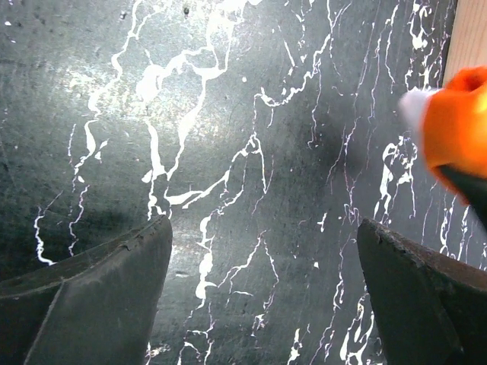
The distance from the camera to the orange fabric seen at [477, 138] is 182mm.
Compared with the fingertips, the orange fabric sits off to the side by 119mm to the right.
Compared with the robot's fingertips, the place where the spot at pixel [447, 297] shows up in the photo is lower.
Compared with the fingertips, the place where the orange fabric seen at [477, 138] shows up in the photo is higher.
